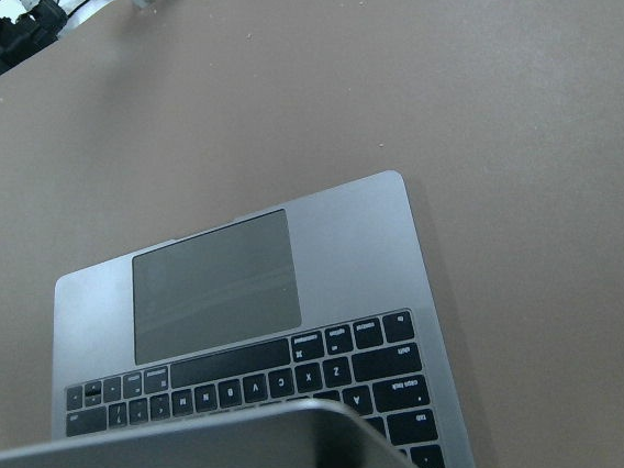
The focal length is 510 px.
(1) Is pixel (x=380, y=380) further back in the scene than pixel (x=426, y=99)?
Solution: No
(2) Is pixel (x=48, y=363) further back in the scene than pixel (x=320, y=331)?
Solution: Yes
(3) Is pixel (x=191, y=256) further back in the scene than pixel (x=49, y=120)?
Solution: No
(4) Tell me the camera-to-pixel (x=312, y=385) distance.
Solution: In camera coordinates, pixel (x=312, y=385) has a depth of 31.7 cm.
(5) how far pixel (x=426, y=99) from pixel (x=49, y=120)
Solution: Pixel (x=49, y=120) lies at a distance from pixel (x=426, y=99) of about 37.6 cm.
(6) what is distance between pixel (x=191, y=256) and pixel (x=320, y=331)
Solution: Pixel (x=191, y=256) and pixel (x=320, y=331) sit about 12.0 cm from each other.
